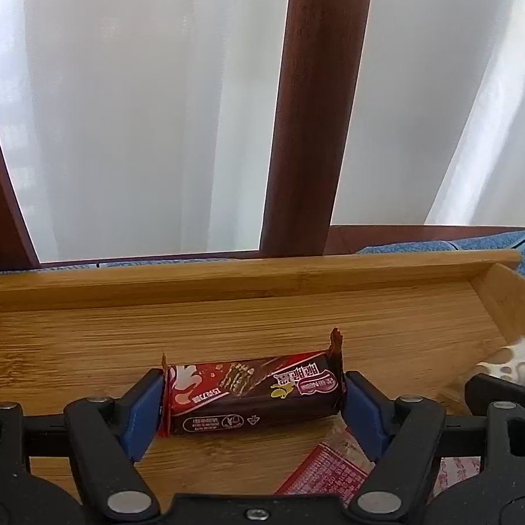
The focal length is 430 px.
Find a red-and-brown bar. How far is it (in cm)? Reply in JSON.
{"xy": [253, 398], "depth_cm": 14.1}
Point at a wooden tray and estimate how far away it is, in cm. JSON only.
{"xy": [201, 281], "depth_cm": 20.0}
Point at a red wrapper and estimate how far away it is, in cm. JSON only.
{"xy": [321, 472], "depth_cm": 14.3}
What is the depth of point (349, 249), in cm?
27.4
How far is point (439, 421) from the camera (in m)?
0.087
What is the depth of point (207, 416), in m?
0.138
